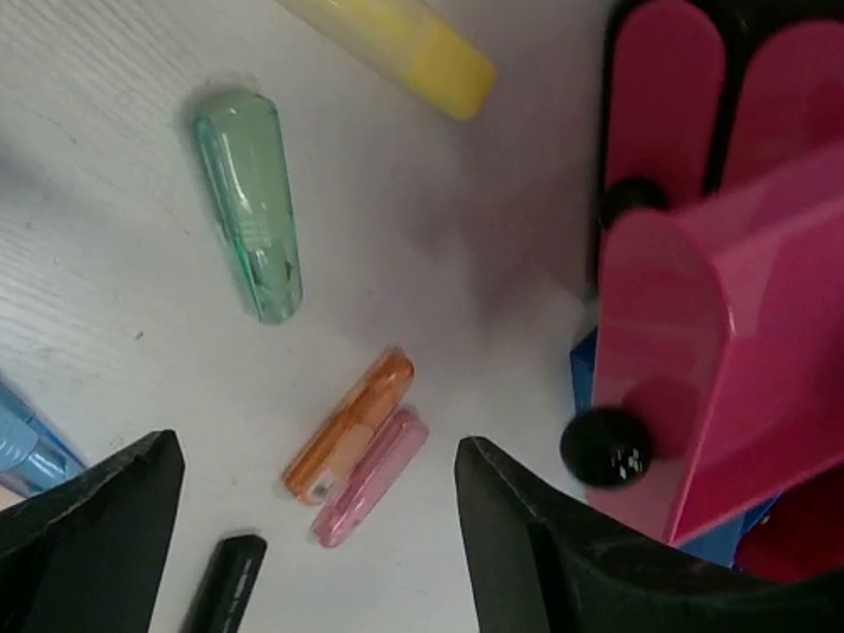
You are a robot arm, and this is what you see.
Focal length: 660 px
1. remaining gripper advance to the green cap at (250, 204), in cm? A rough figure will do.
10cm
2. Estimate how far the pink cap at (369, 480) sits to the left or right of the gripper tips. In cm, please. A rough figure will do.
2cm to the right
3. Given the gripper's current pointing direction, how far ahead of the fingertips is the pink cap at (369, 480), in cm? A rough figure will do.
9cm
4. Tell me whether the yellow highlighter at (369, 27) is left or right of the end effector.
Right
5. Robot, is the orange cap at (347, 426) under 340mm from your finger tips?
Yes
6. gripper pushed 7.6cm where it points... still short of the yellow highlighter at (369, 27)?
Yes
